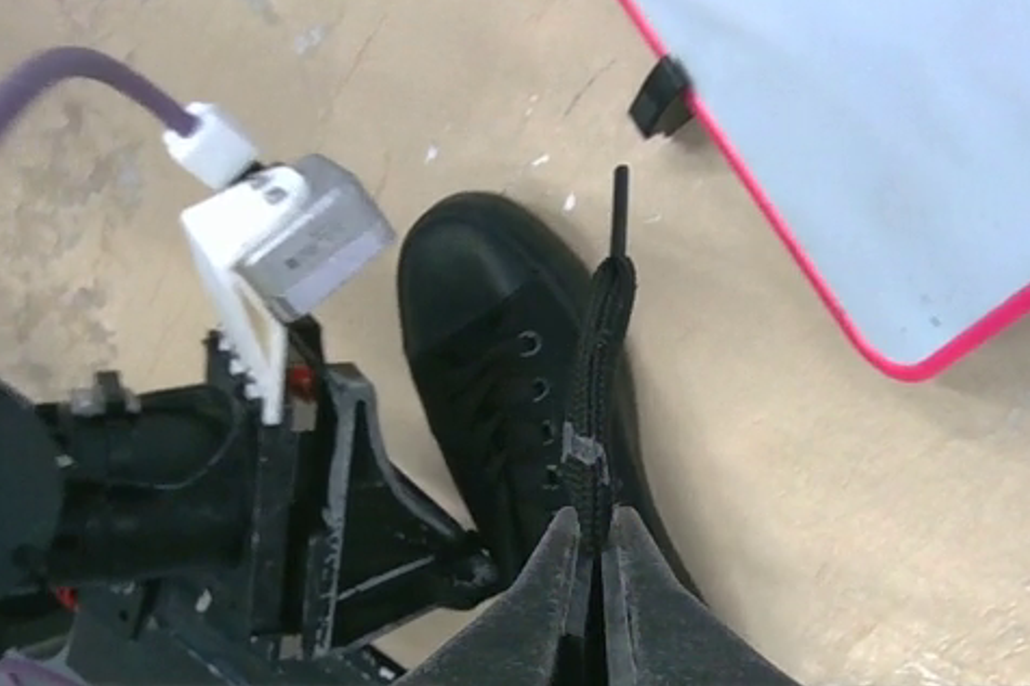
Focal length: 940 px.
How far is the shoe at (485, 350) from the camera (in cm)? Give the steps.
Physical size ≈ 12.3 cm
Opposite edges: (470, 512), (500, 198)
Size in pixels = √((500 - 470)² + (512 - 198)²) = 315 px
Distance from the camera = focal length · physical size / size in pixels = 940 · 12.3 / 315 = 36.7 cm
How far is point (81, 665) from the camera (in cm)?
53.9
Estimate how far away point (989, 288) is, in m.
0.240
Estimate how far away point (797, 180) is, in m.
0.290
